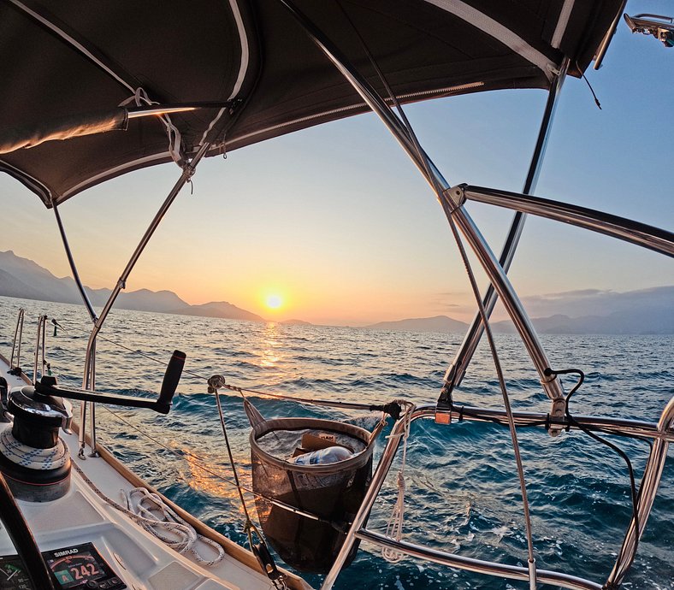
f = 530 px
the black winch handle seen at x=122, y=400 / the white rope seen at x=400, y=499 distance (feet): 3.1
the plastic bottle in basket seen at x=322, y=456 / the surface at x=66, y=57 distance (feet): 5.9
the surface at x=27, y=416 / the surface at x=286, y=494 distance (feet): 2.7
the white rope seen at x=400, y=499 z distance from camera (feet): 5.3
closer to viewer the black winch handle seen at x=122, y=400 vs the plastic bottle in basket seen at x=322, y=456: black winch handle
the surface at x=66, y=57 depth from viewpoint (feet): 6.8
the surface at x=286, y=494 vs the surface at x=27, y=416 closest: surface at x=27, y=416
